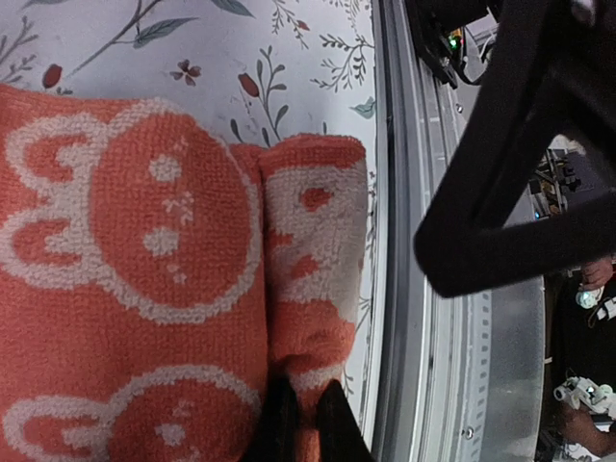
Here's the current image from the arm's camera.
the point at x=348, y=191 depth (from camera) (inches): 3.5
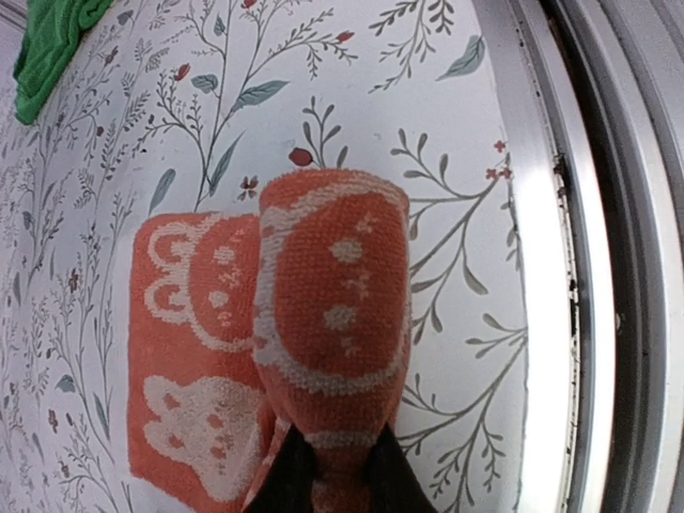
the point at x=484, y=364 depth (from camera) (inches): 4.0
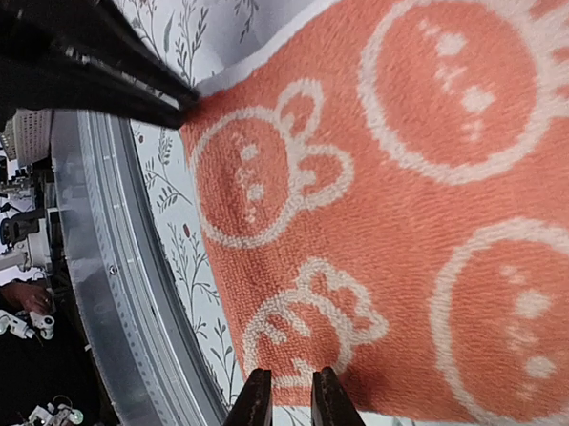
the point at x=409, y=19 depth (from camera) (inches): 2.6
